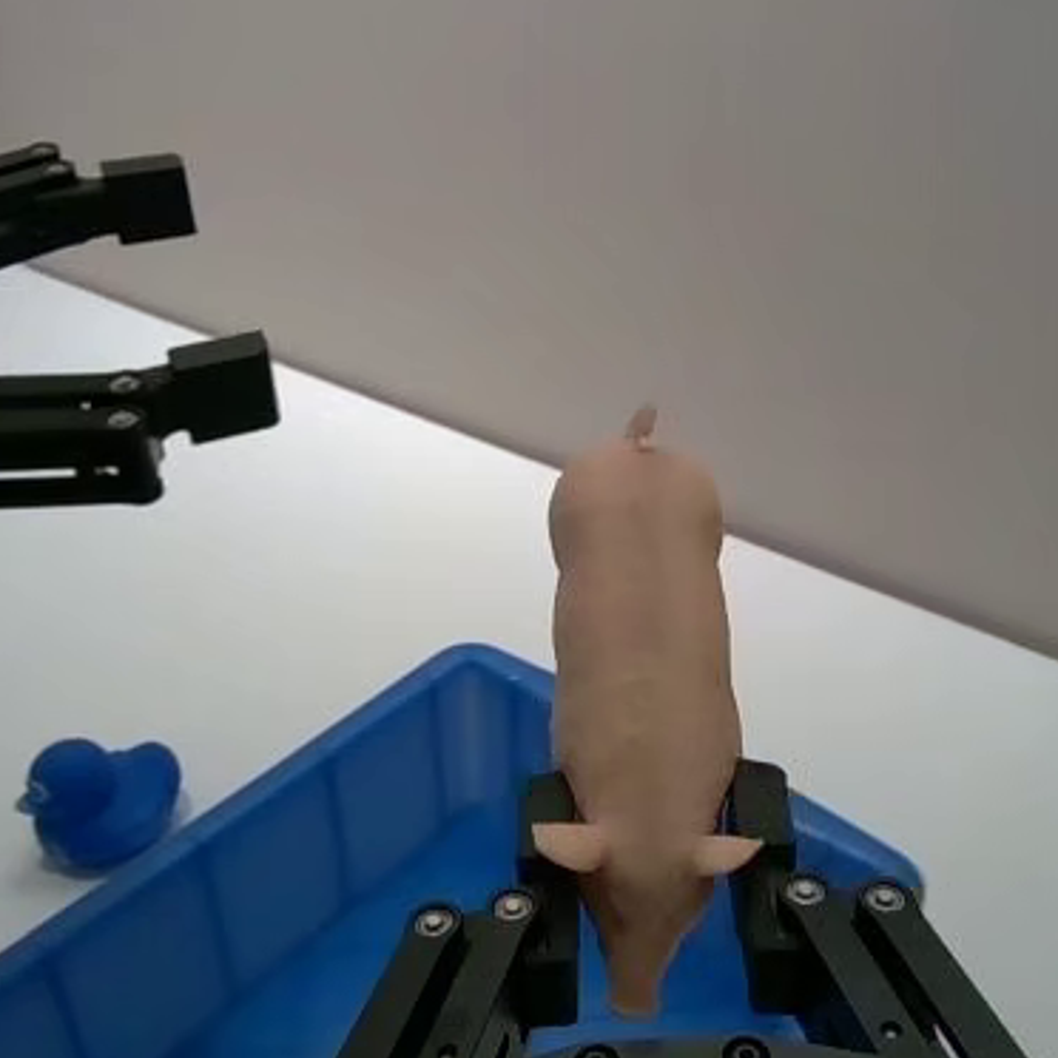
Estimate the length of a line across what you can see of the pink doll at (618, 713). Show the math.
True size ≈ 2.7 cm
Edge pixels: (551, 720), (735, 702)
Size in the image = sqrt((735 - 551)^2 + (720 - 702)^2) = 185 px
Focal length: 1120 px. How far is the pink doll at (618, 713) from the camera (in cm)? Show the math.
Depth = focal length * true size / size in the image = 1120 * 2.7 / 185 = 16.3 cm
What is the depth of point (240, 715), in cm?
47.0
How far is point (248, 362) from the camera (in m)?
0.217
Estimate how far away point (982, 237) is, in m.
0.469
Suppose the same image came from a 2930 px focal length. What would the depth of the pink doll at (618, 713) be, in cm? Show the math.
Depth = focal length * true size / size in the image = 2930 * 2.7 / 185 = 42.8 cm
